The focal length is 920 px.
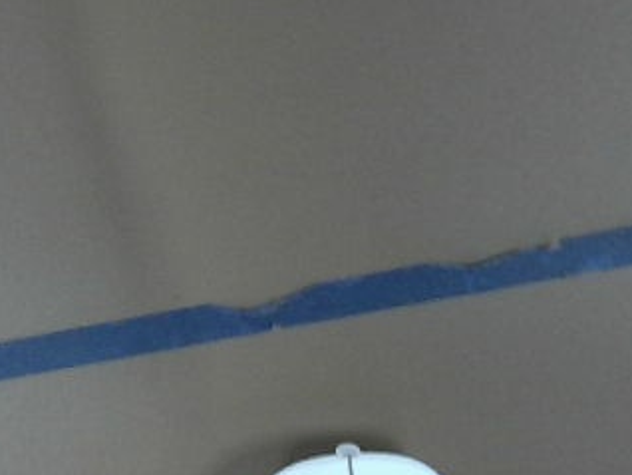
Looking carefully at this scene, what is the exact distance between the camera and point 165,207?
202mm

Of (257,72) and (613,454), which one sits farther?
(613,454)

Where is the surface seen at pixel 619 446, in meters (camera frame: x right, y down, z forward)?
(0.073, 0.051, 0.226)

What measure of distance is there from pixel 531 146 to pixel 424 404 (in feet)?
0.210

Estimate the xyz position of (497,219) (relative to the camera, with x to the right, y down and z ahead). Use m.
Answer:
(0.041, -0.004, 0.210)

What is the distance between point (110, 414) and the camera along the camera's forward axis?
8.36 inches

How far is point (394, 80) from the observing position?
0.662 feet

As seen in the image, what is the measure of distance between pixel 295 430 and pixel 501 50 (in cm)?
9.8

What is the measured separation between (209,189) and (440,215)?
0.052m

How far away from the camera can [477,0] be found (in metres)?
0.199

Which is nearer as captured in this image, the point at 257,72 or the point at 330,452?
the point at 257,72

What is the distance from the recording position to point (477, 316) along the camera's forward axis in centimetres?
21.3

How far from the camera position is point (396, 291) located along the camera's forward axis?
21.1cm

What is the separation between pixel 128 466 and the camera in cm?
21.6

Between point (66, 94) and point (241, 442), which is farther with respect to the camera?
point (241, 442)

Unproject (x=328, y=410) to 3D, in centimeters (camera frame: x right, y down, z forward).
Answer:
(0.3, 4.1, 21.6)

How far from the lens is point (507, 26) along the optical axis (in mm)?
202

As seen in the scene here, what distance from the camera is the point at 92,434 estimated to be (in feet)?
0.700

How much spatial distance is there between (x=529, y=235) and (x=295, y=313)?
5.6cm

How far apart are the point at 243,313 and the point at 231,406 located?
23 millimetres

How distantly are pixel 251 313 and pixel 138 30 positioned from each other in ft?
0.218
